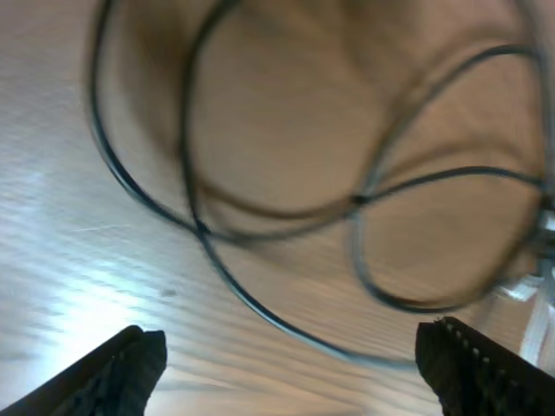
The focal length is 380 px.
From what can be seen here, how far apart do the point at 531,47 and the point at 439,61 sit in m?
0.066

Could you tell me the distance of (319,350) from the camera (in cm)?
23.6

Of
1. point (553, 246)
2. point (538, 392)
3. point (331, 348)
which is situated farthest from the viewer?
point (553, 246)

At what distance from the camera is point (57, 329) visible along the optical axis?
0.178 metres

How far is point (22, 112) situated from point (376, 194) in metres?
0.170

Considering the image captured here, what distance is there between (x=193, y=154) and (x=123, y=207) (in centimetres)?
3.9

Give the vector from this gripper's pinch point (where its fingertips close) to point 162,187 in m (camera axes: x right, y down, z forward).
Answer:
(-0.054, -0.043, 0.078)

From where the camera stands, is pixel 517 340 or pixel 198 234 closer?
pixel 198 234

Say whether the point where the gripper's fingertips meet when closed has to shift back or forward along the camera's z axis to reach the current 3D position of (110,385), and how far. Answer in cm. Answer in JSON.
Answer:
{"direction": "back", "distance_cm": 2.0}

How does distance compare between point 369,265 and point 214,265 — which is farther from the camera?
point 369,265

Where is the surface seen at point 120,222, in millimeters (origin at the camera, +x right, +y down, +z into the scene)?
(-71, 7, 172)

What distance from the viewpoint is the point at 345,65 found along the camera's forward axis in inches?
7.14

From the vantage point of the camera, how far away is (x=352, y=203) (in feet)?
0.684

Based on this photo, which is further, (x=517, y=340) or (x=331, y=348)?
(x=517, y=340)

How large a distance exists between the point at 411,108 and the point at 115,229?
0.162 metres

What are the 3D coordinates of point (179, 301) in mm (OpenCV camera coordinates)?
(-50, 48, 194)

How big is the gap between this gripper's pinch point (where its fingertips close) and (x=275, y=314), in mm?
124

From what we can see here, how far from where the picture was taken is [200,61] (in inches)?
6.34

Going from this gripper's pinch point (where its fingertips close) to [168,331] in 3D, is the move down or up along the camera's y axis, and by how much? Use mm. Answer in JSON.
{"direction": "down", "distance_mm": 30}

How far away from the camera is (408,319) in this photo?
253 millimetres

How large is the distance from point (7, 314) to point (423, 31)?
0.240 meters

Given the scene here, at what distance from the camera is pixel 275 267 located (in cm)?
20.6

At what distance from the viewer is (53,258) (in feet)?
0.550

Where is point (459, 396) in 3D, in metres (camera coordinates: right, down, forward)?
(0.040, 0.042, 0.081)

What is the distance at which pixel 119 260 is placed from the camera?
17.7cm

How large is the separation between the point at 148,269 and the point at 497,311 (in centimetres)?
25.8

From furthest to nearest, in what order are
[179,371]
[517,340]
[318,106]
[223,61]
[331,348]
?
[517,340] → [331,348] → [179,371] → [318,106] → [223,61]
